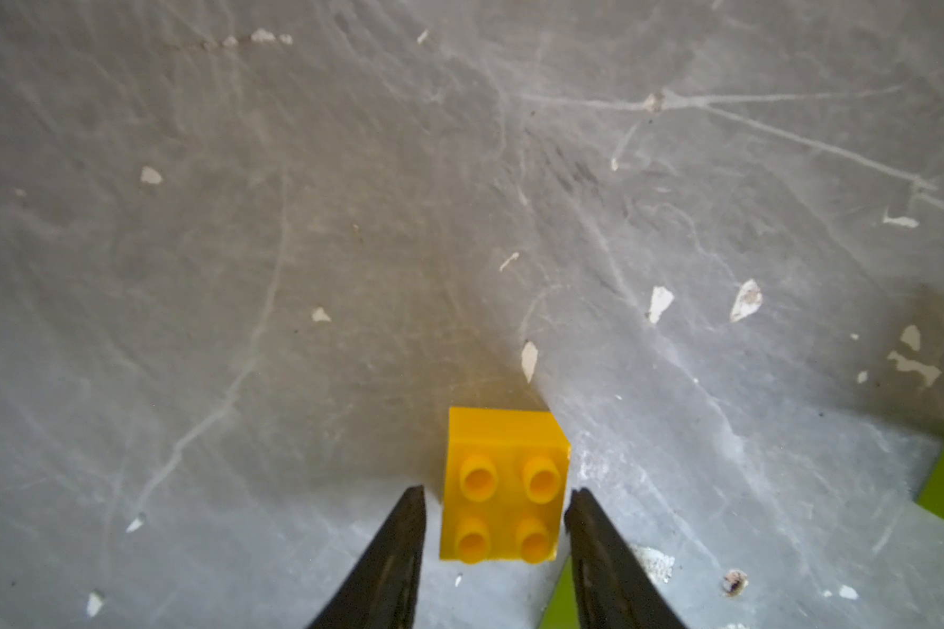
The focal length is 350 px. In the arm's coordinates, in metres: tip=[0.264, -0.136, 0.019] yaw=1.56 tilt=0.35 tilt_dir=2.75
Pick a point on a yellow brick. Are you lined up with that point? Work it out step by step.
Yellow brick: at (508, 448)
Going straight down, the gripper lands at: (492, 508)
Error right in the image ≈ 0.003 m
Error up in the image ≈ 0.019 m
Image right, in the arm's axes = (cos(yaw), sin(yaw)) = (cos(1.56), sin(1.56)) = (0.011, 1.000)
Image up, in the arm's axes = (-sin(yaw), cos(yaw)) = (-1.000, 0.011)
Move = error right × image right + error up × image up = 0.003 × (0.011, 1.000) + 0.019 × (-1.000, 0.011) = (-0.019, 0.003) m
Target = tip + move = (0.264, -0.136) + (-0.019, 0.003) = (0.245, -0.133) m
Length of the move = √((-0.019)² + 0.003²) = 0.019 m
Lined up (within 0.02 m)? 0.019 < 0.02, so yes
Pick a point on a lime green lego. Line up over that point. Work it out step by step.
Lime green lego: at (557, 609)
Going straight down, the gripper lands at: (492, 508)
Error right in the image ≈ 0.022 m
Error up in the image ≈ -0.044 m
Image right, in the arm's axes = (cos(yaw), sin(yaw)) = (cos(1.56), sin(1.56)) = (0.011, 1.000)
Image up, in the arm's axes = (-sin(yaw), cos(yaw)) = (-1.000, 0.011)
Move = error right × image right + error up × image up = 0.022 × (0.011, 1.000) + (-0.044) × (-1.000, 0.011) = (0.044, 0.022) m
Target = tip + move = (0.264, -0.136) + (0.044, 0.022) = (0.308, -0.114) m
Length of the move = √(0.044² + 0.022²) = 0.049 m
Lined up before the move (within 0.02 m)? 0.049 ≥ 0.02, so no
